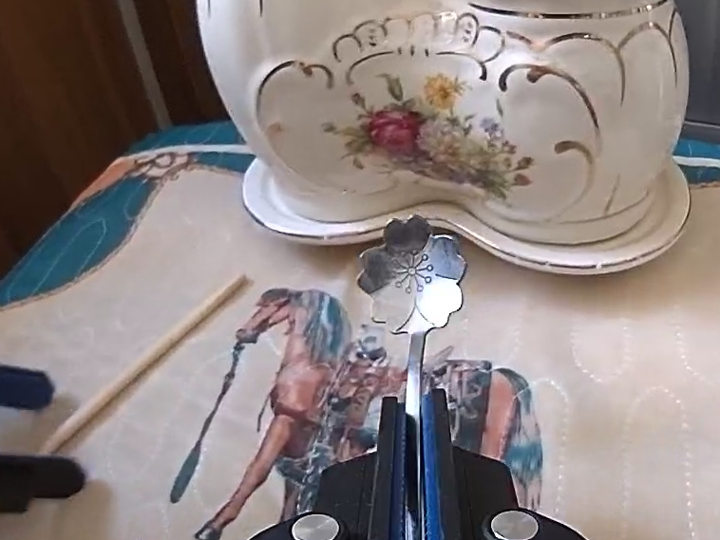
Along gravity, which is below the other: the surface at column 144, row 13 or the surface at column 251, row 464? The surface at column 251, row 464 is lower.
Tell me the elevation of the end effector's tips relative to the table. The drop is 3.9cm.
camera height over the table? It's 15.3cm up.
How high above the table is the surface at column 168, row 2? It's 3.0cm up.
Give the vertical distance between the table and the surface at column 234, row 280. Its height is 0.0cm.
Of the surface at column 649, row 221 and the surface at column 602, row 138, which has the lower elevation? It's the surface at column 649, row 221.
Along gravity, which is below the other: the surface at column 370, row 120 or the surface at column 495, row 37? It's the surface at column 370, row 120.
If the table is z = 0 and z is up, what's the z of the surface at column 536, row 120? It's 7.2cm up.
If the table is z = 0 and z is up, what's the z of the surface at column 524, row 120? It's 7.1cm up.
